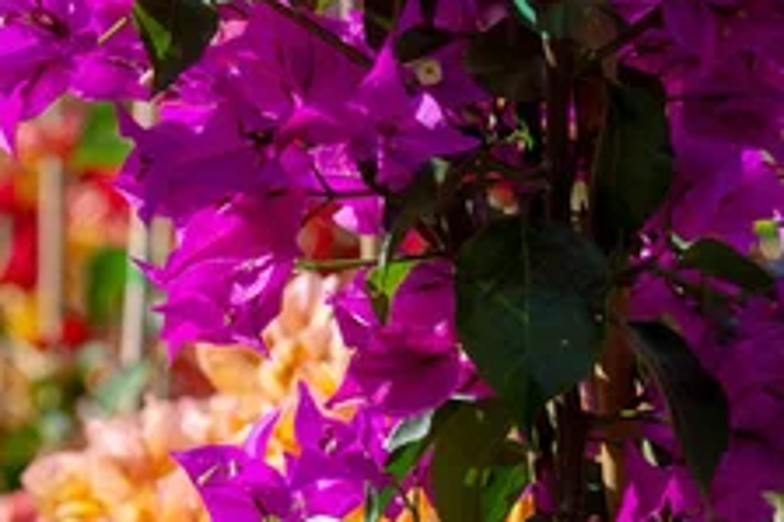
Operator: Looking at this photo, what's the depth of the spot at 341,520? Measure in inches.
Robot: Approximately 48.9 inches
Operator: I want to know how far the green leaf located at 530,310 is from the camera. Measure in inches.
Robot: Approximately 45.0 inches
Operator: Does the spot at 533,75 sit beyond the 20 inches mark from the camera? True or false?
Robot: True
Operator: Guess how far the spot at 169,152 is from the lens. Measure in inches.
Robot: Approximately 46.2 inches
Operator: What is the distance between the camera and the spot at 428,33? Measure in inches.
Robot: Approximately 46.4 inches
